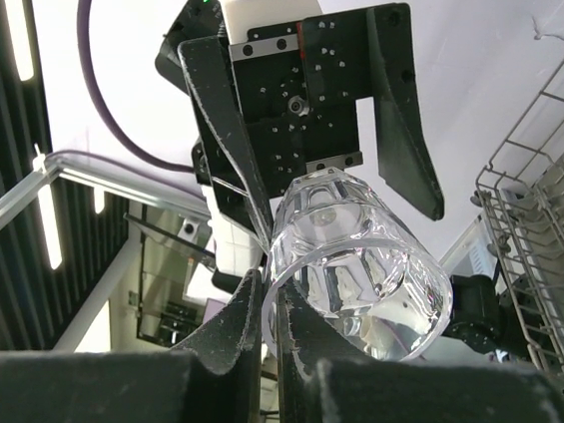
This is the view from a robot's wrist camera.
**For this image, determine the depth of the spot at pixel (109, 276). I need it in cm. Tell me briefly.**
The estimated depth of the spot at pixel (109, 276) from the camera is 437.3cm.

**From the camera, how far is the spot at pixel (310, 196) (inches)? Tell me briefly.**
From the viewpoint of this photo, the spot at pixel (310, 196) is 6.6in away.

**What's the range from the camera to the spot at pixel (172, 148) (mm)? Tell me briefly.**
The spot at pixel (172, 148) is at a depth of 825mm.

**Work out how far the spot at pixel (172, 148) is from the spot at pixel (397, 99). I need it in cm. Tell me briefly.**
The distance from the spot at pixel (172, 148) to the spot at pixel (397, 99) is 68.4cm.

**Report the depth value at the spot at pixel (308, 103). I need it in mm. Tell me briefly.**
From where the picture was taken, the spot at pixel (308, 103) is about 240mm away.

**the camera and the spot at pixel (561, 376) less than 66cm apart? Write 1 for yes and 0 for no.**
1

